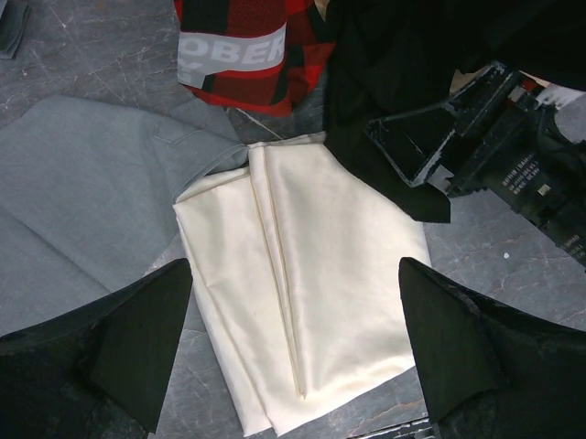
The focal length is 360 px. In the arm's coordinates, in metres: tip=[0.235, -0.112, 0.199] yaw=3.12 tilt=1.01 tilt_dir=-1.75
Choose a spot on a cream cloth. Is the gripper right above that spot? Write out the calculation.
Cream cloth: pixel (296, 247)
Going straight down, the gripper lands at: (249, 262)
Error right in the image ≈ 0.042 m
Error up in the image ≈ 0.012 m
Image right, in the arm's axes = (cos(yaw), sin(yaw)) = (cos(3.12), sin(3.12)) = (-1.000, 0.022)
Image up, in the arm's axes = (-sin(yaw), cos(yaw)) = (-0.022, -1.000)
Move = error right × image right + error up × image up = 0.042 × (-1.000, 0.022) + 0.012 × (-0.022, -1.000) = (-0.042, -0.011) m
New position = tip + move = (0.235, -0.112) + (-0.042, -0.011) = (0.193, -0.123) m
Length of the move = √((-0.042)² + (-0.011)²) = 0.043 m
Lined up (within 0.02 m)? 0.043 ≥ 0.02, so no
